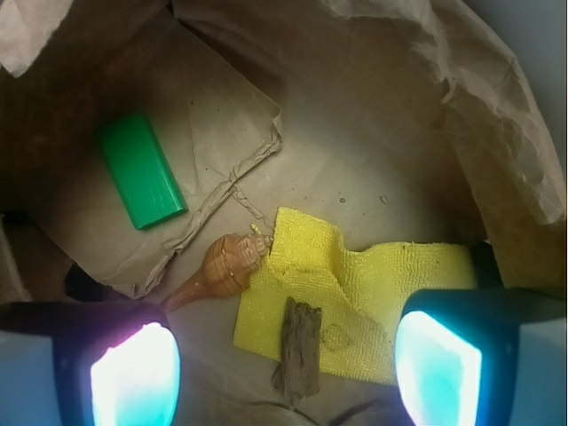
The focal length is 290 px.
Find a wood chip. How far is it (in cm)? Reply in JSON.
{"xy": [299, 349], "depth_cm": 16.4}
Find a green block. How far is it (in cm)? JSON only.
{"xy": [140, 171], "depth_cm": 16.0}
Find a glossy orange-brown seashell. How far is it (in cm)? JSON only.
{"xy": [223, 267], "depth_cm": 15.7}
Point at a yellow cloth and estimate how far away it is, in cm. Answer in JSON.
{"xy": [355, 284], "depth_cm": 16.1}
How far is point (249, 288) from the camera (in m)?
0.181
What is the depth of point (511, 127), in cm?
9.4
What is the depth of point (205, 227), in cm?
18.0
